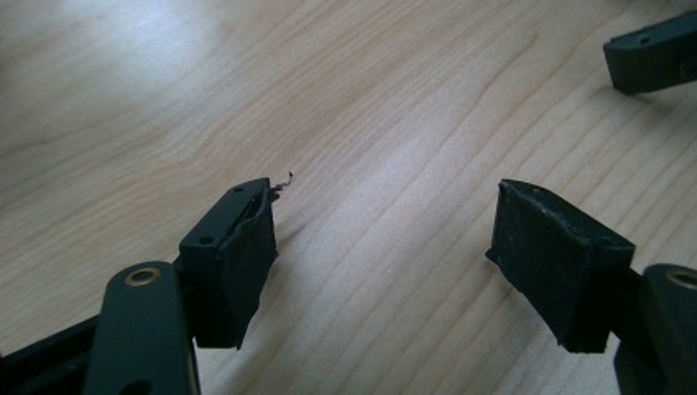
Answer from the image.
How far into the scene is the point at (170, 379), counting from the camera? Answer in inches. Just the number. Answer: 1.8
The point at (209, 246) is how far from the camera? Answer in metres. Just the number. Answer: 0.064
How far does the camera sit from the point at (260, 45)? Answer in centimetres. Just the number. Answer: 14.6
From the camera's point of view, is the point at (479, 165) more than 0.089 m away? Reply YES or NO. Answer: YES
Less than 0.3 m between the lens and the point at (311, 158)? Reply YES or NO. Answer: YES
